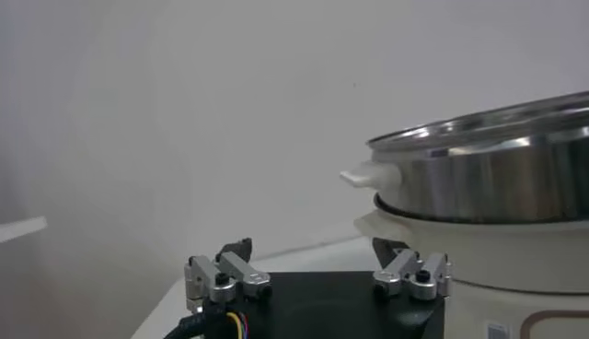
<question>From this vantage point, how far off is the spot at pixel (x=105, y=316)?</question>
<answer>Approximately 692 mm.</answer>
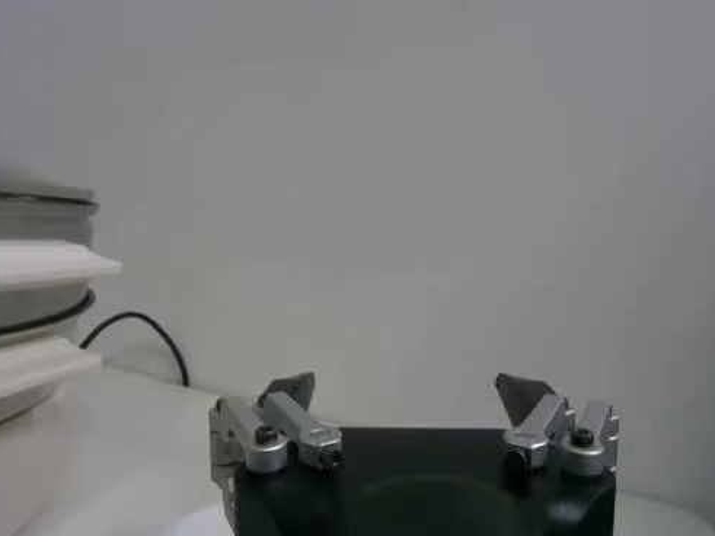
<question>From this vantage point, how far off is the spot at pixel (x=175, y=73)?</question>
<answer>Approximately 602 mm.</answer>
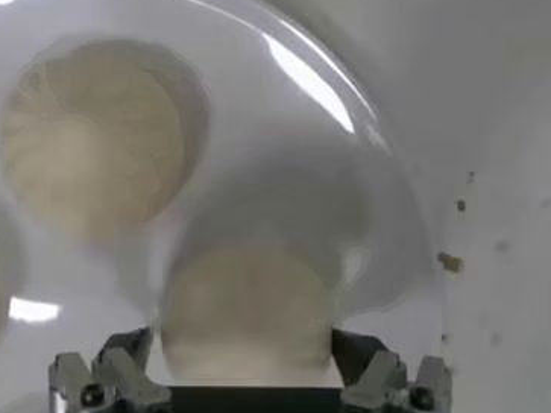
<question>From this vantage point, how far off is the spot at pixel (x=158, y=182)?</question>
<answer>Approximately 215 mm.</answer>
